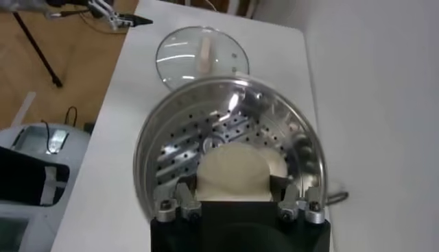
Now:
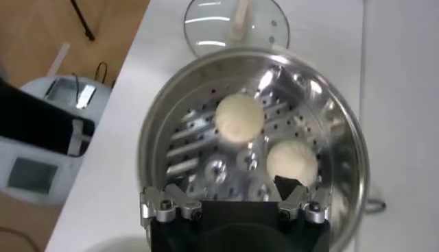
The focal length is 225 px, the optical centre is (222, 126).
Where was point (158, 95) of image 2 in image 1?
[145, 122]
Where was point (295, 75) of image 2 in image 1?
[257, 95]
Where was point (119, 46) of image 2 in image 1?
[88, 89]
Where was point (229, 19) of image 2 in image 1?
[195, 56]
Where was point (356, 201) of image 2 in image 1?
[320, 188]
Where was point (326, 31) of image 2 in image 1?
[277, 58]
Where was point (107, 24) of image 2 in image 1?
[74, 71]
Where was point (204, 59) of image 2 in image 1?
[181, 89]
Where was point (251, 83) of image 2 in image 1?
[222, 106]
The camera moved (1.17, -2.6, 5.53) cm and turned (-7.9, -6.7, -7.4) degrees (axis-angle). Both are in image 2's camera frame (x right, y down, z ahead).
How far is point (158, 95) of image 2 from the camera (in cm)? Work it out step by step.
Match in image 1: (145, 122)
Lens distortion: small
Corrected for the turn = (145, 122) rotated by (7.9, 6.7, 7.4) degrees = (176, 83)
Shift in x = 176 - 158 = 18 px
Pixels from centre = 176 - 222 = -46 px
Depth = (focal length * move right - pixels from centre * move ahead) / shift = (225 * 1.17 - (-46) * 5.53) / 18 = (263.25 - (-254.38)) / 18 = 517.63 / 18 = 28.8 cm
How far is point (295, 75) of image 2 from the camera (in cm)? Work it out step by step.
Match in image 1: (257, 95)
Lens distortion: small
Corrected for the turn = (257, 95) rotated by (7.9, 6.7, 7.4) degrees = (292, 68)
Shift in y = 68 - 75 = -7 px, too small to triangulate
Depth by eye: about 34.3 cm
